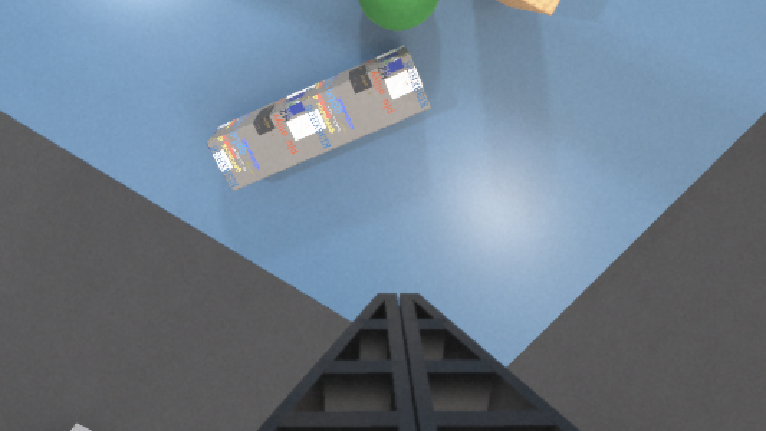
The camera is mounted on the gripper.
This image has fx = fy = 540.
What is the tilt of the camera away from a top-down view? 25 deg
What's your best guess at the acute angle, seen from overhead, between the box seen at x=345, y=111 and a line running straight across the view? 22 deg
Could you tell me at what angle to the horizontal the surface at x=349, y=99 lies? 0 deg
